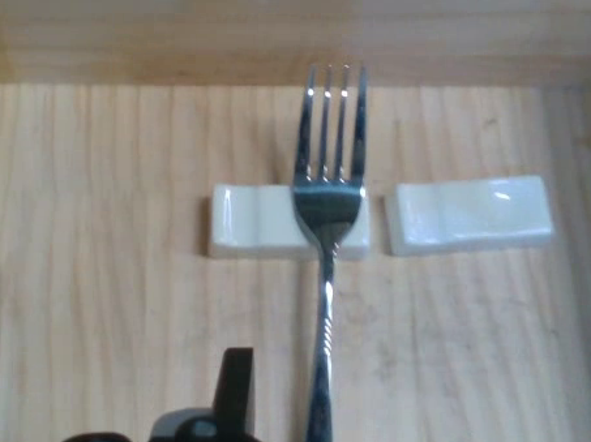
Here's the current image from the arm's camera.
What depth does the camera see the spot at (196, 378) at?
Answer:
The camera is 34.6 centimetres from the spot at (196, 378).
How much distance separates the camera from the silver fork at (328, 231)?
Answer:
35.4 centimetres or so.
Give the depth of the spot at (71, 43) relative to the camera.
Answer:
Roughly 35.8 centimetres from the viewpoint.
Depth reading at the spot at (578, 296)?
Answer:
Somewhere near 37.7 centimetres.
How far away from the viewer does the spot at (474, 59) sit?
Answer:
Depth: 38.8 centimetres.
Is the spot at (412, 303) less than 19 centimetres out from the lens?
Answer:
no
